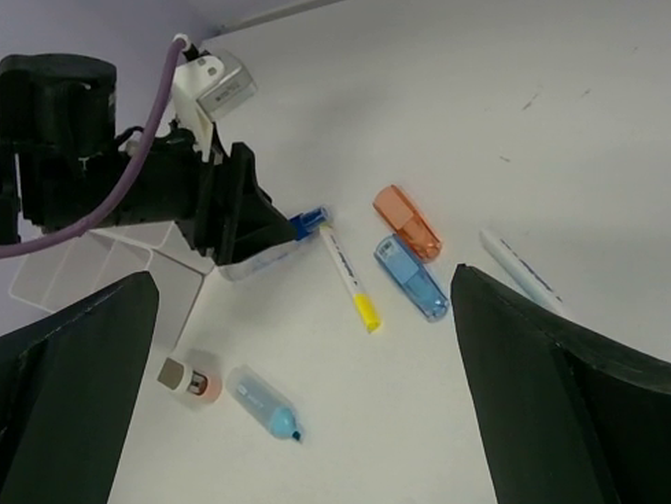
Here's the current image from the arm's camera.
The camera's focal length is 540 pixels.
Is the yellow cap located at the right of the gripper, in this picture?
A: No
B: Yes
B: Yes
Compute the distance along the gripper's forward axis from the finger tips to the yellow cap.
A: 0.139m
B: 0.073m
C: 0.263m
A: 0.139m
